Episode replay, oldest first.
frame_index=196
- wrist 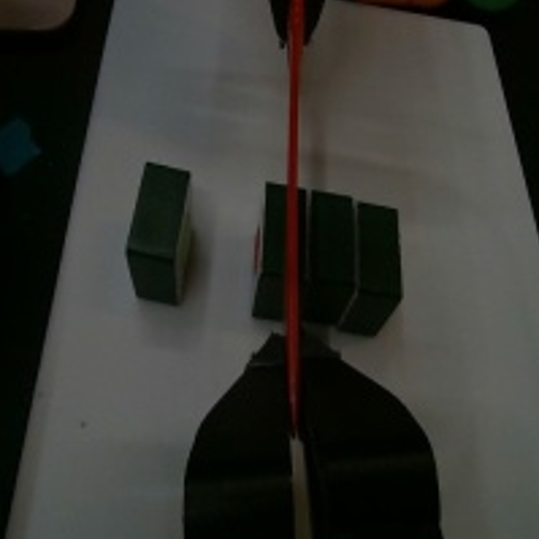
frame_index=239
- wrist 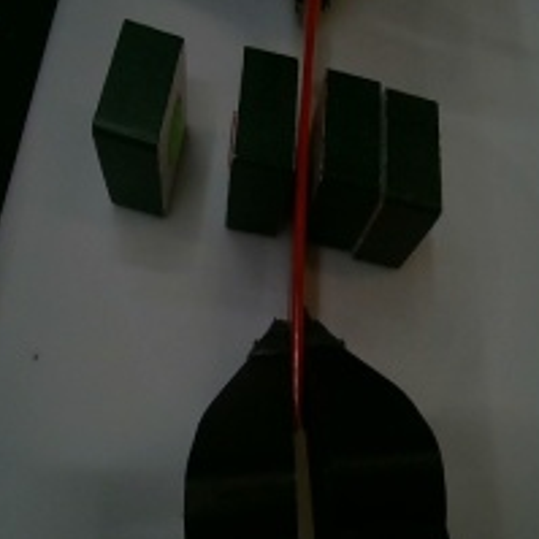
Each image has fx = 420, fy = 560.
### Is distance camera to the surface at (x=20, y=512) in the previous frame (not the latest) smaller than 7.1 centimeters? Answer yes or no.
no

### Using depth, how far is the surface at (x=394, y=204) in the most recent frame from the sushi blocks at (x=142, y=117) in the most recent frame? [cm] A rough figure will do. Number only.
7

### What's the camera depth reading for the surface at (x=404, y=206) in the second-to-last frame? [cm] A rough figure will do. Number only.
23

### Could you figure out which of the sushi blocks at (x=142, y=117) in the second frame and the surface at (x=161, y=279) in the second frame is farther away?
surface at (x=161, y=279) in the second frame

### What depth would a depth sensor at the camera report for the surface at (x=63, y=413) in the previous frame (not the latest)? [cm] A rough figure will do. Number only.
16

